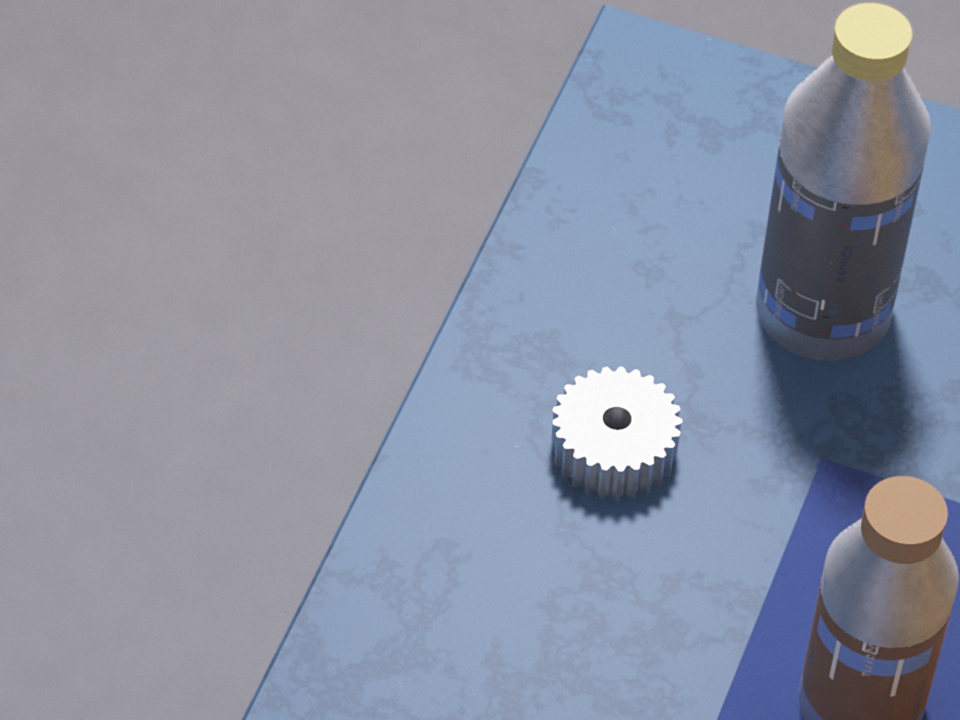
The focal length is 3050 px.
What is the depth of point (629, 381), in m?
1.285
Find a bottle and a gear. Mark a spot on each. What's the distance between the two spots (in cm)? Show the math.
Bottle: at (844, 192), depth ≈ 123.3 cm
Gear: at (615, 433), depth ≈ 126.8 cm
Difference across the image ≈ 13.4 cm
Depth difference = 126.8 - 123.3 = 3.5 cm
Distance = √(difference across the image² + depth difference²) = √(13.4² + 3.5²) = 13.8 cm
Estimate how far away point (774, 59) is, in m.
1.429
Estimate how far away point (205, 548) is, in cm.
232.1
